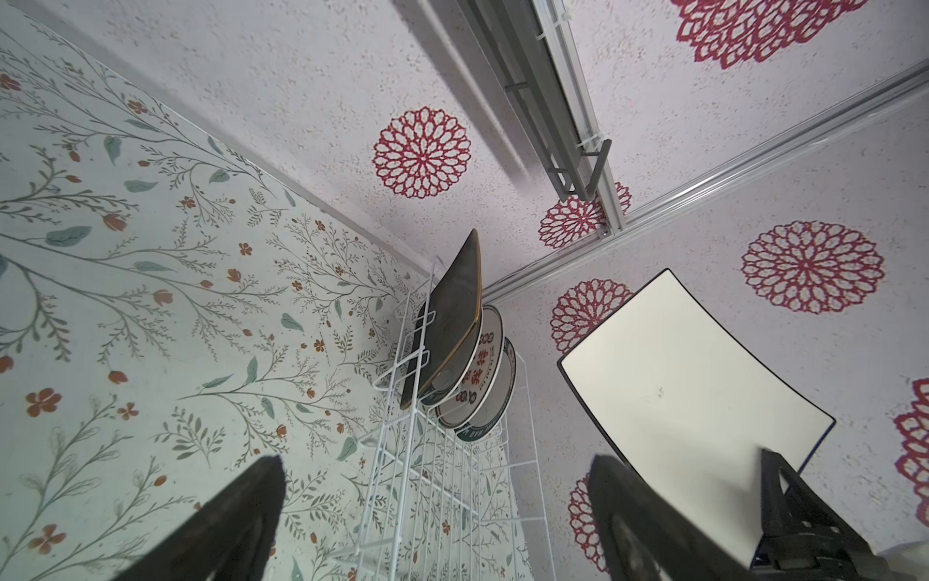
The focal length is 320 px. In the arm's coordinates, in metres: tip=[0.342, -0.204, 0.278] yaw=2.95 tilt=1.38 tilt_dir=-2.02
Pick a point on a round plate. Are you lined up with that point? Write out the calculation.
Round plate: pixel (482, 422)
Where the gripper would land, going straight down: (95, 568)
Gap right in the image ≈ 0.354 m
Gap up in the image ≈ 0.189 m
Image right, in the arm's axes = (cos(yaw), sin(yaw)) = (cos(2.95), sin(2.95)) = (-0.982, 0.190)
Image up, in the arm's axes = (-sin(yaw), cos(yaw)) = (-0.190, -0.982)
Move = gap right × image right + gap up × image up = 0.354 × (-0.982, 0.190) + 0.189 × (-0.190, -0.982) = (-0.384, -0.118) m
Target = tip + move = (0.342, -0.204) + (-0.384, -0.118) = (-0.042, -0.322) m
Distance to move = √((-0.384)² + (-0.118)²) = 0.402 m
Lined up (within 0.02 m)? 0.402 ≥ 0.02, so no
